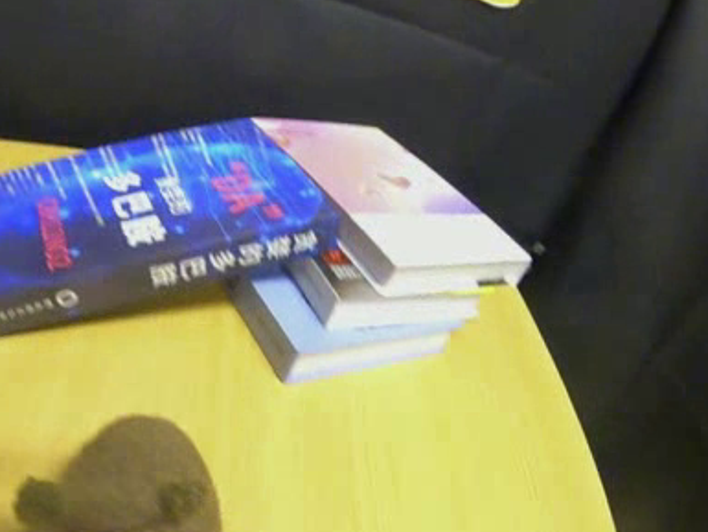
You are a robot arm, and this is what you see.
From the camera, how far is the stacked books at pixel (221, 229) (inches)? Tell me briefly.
Maybe 15.6 inches.
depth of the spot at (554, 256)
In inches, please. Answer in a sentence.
I'd say 40.3 inches.
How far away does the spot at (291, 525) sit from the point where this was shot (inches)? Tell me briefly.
12.3 inches from the camera.
